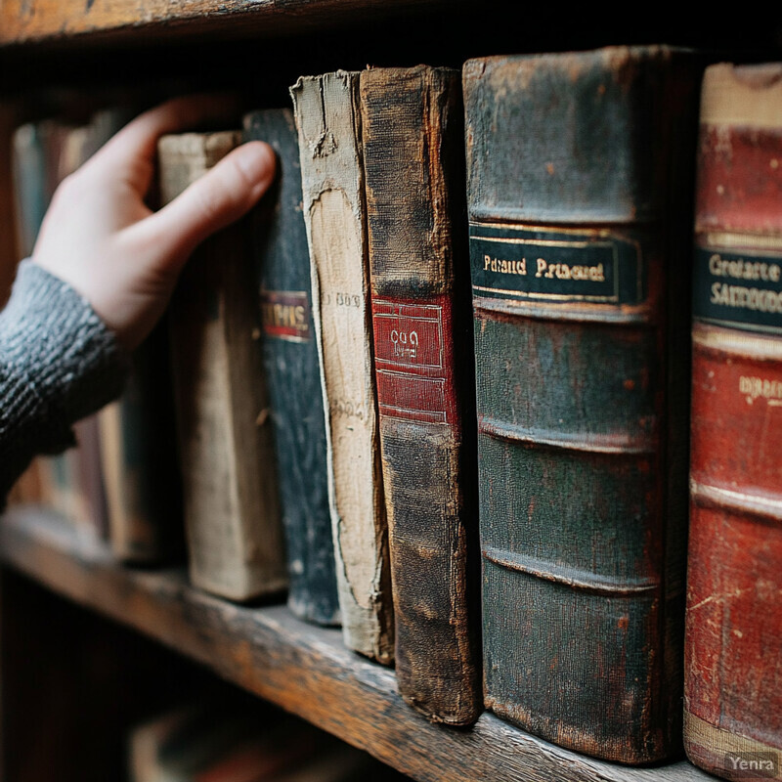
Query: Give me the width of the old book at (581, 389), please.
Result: 70 mm
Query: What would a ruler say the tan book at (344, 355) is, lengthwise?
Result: 220 mm
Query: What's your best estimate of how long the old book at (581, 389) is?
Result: 230 mm
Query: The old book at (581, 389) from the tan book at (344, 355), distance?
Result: 104 mm
